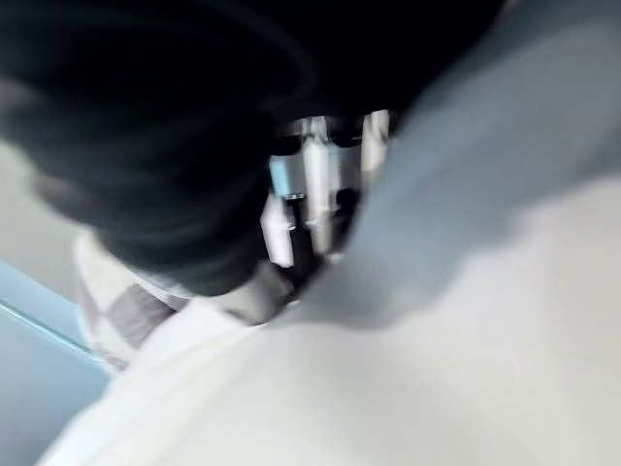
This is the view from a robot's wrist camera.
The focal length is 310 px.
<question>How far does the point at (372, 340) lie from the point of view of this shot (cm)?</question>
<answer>10.6 centimeters or so.</answer>
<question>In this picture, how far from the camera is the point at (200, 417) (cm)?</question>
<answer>The camera is 11.7 centimeters from the point at (200, 417).</answer>
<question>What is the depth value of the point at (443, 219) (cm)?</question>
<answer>It's 10.9 centimeters away.</answer>
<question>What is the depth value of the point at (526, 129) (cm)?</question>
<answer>It's 10.6 centimeters away.</answer>
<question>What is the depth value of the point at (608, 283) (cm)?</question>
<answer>I'd say 8.1 centimeters.</answer>
